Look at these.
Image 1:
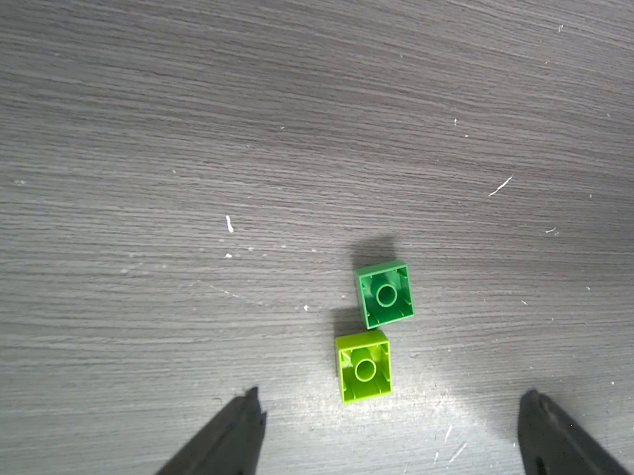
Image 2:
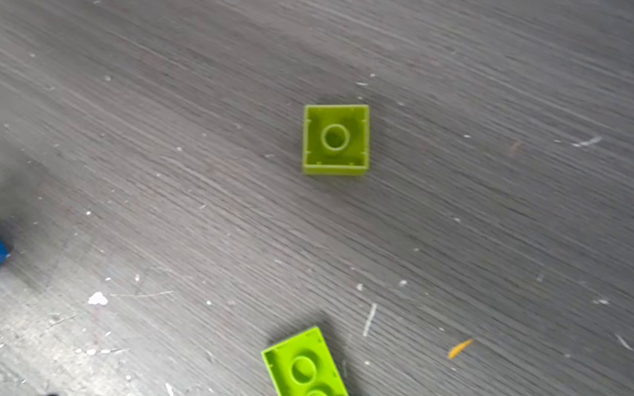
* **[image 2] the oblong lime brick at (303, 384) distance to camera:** 22 centimeters
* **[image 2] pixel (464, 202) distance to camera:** 25 centimeters
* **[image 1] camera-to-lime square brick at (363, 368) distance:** 21 centimeters
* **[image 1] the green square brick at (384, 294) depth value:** 21 centimeters
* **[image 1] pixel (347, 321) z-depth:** 23 centimeters
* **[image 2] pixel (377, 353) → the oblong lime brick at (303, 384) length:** 4 centimeters
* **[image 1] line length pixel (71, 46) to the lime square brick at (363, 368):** 23 centimeters
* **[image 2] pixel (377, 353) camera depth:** 24 centimeters
